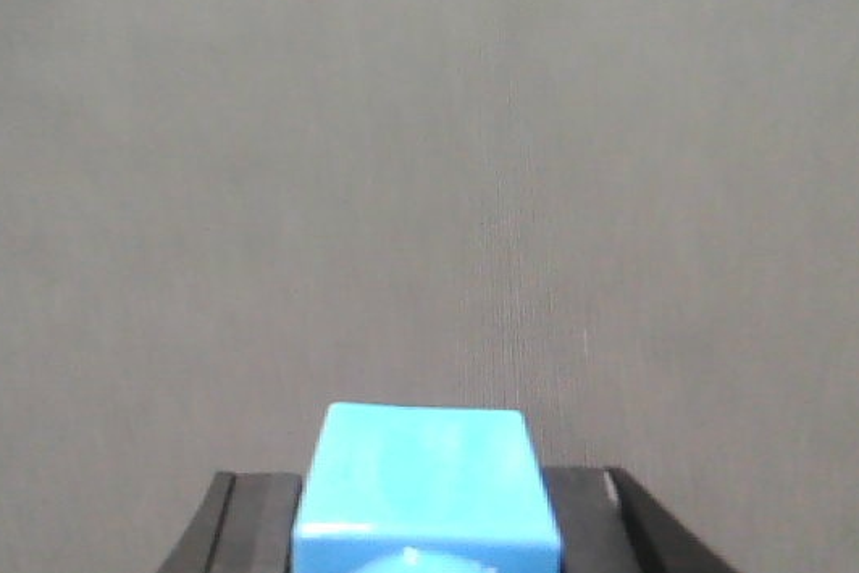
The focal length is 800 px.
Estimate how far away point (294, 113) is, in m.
0.525
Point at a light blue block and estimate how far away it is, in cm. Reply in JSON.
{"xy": [433, 480], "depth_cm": 10.2}
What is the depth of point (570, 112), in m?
0.504
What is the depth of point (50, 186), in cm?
49.3
